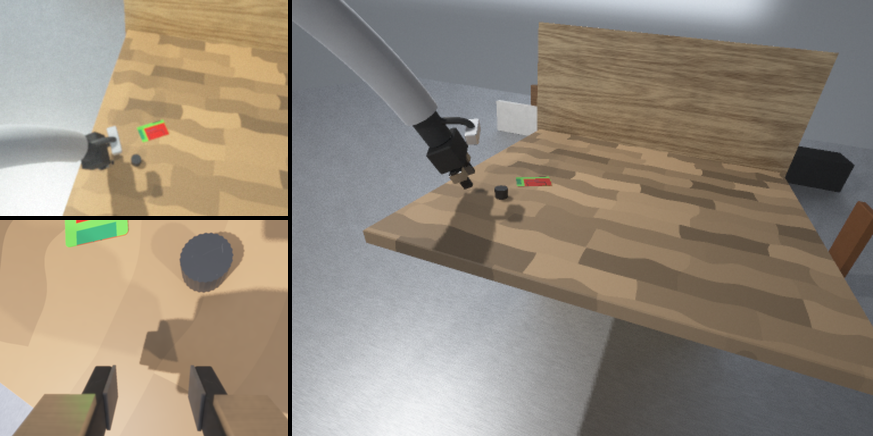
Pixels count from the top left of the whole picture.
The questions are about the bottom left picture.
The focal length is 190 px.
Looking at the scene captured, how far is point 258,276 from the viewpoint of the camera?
0.394 ft

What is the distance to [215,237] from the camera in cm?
10.8

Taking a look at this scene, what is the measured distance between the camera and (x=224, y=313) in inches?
4.86

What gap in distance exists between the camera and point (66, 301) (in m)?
0.15

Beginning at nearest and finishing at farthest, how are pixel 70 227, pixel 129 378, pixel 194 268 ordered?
1. pixel 194 268
2. pixel 129 378
3. pixel 70 227

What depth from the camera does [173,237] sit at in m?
0.14

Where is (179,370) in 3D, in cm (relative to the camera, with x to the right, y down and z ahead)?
(2.4, 2.8, 12.8)

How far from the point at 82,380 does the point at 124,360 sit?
0.04 metres

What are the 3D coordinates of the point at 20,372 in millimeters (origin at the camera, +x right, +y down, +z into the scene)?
(-102, 37, 161)

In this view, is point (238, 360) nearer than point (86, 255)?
Yes

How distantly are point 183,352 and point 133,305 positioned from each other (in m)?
0.05

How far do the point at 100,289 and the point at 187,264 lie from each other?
6.9 cm

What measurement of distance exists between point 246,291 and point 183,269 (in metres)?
0.04

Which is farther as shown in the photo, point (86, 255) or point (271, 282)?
point (86, 255)

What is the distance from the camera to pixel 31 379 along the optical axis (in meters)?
0.16

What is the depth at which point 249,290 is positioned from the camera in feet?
0.40

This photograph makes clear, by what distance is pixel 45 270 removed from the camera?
0.16 m
